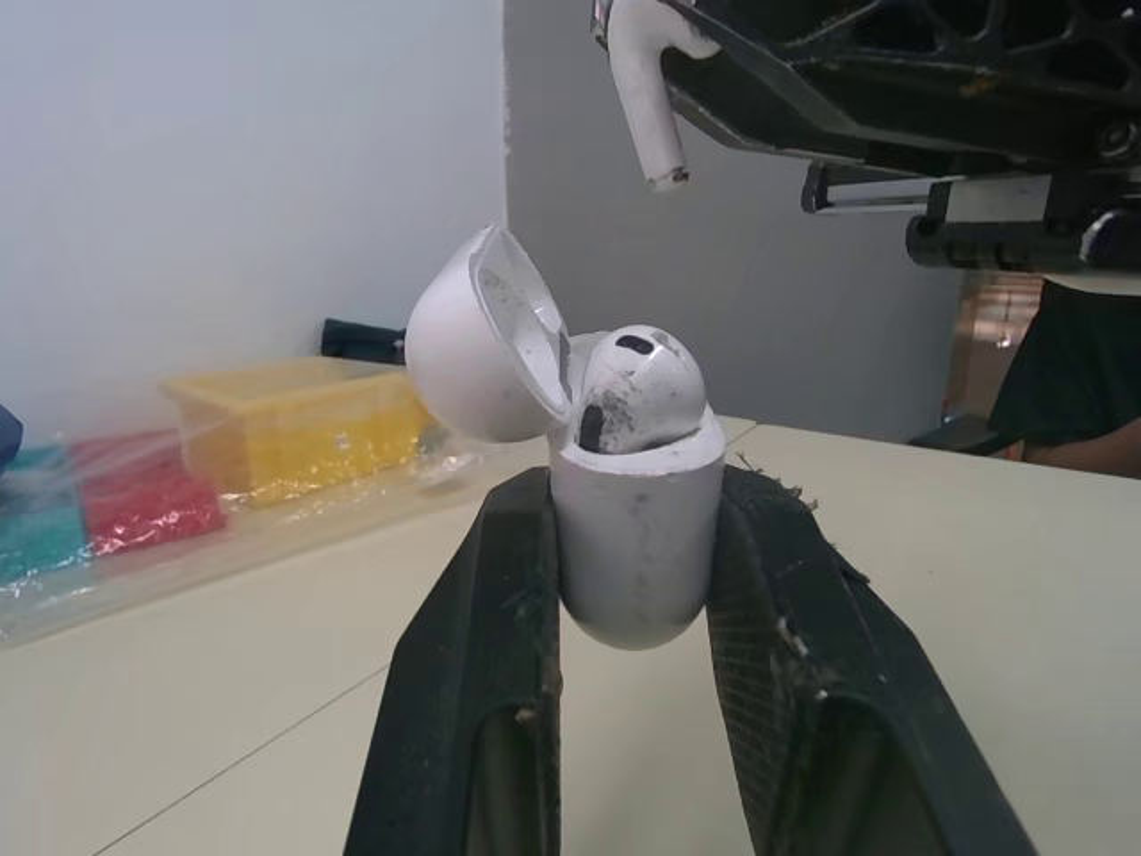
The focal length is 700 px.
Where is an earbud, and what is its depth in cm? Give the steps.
Position in the image: (644, 384)
Endpoints: (641, 327), (641, 450)
Apparent span = 450 − 327 = 123 px
True span ≈ 1.4 cm
Depth = focal length × true span / apparent span = 700 × 1.4 / 123 = 8.0 cm
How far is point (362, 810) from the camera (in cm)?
5.4
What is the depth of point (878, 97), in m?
0.073
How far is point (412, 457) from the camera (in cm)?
52.6
